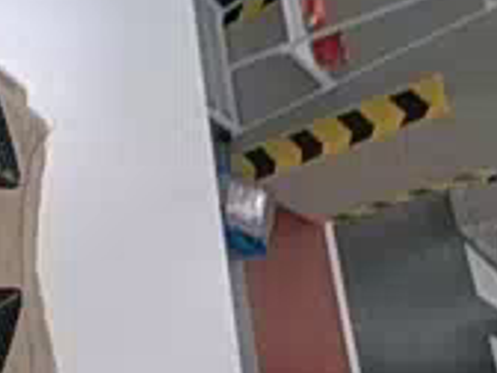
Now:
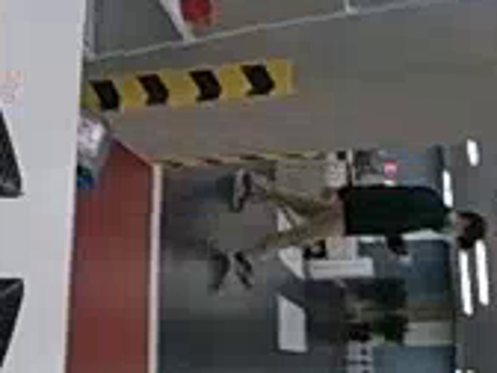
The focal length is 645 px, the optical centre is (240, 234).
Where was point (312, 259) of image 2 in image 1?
out of view
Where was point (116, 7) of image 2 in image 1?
[251, 75]
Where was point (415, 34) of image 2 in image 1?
out of view
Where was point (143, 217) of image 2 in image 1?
[324, 277]
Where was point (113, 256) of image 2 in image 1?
[302, 321]
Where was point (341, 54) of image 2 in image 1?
[493, 53]
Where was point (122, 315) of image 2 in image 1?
out of view
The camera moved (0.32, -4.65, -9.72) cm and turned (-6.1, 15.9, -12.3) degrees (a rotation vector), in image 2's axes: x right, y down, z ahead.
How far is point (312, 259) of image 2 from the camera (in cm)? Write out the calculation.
In image 1: out of view, so can't triangulate
Depth ~ 909.5 cm
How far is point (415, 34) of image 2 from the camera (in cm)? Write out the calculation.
In image 1: out of view, so can't triangulate
Depth ~ 207.5 cm
